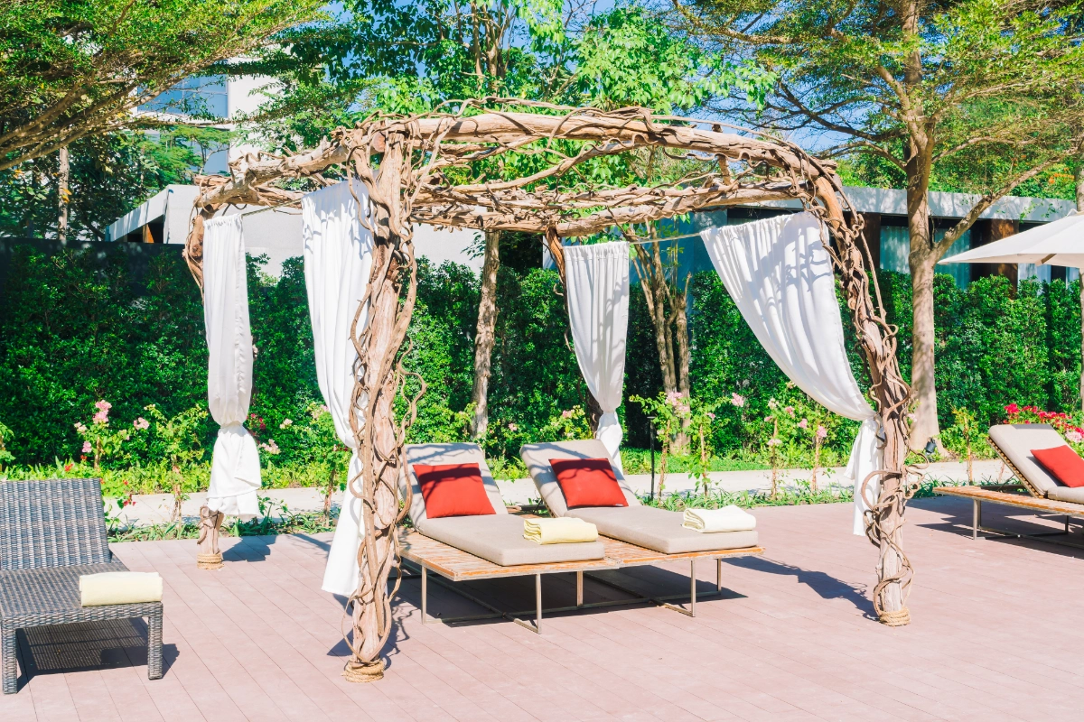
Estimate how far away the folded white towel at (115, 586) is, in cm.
456.6
